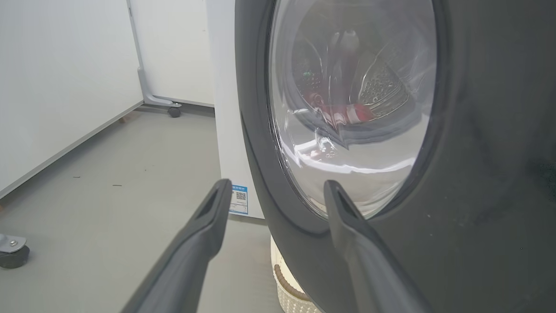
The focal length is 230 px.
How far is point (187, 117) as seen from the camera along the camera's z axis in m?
1.195

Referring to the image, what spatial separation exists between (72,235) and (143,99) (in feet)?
2.611

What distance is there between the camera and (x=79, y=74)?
2.611ft

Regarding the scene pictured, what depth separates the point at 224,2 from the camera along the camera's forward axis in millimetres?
377

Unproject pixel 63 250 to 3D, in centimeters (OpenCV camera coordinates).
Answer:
(-51.6, 22.5, 53.3)

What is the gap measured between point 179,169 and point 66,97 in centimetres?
43.4

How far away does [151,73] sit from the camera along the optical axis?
3.658 feet

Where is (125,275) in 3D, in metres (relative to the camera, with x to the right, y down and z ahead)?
(-0.338, 0.265, 0.498)

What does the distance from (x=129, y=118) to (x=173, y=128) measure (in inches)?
10.22

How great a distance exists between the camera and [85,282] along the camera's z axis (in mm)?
475

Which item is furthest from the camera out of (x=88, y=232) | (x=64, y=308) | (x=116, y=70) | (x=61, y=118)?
(x=116, y=70)

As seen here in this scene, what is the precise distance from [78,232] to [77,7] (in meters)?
0.713

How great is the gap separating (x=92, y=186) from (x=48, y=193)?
121mm

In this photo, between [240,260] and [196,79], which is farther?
[196,79]

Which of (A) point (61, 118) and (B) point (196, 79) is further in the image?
(B) point (196, 79)

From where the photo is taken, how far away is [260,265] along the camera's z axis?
54.9cm

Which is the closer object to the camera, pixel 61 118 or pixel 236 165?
pixel 236 165

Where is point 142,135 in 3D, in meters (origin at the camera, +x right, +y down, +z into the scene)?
(-0.597, -0.091, 1.018)

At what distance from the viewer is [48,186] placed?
0.711m

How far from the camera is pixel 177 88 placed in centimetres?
113.5

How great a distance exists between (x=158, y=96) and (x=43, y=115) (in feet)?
1.761

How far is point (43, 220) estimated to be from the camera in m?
0.599

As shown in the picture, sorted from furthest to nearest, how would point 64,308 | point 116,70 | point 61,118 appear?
point 116,70 → point 61,118 → point 64,308
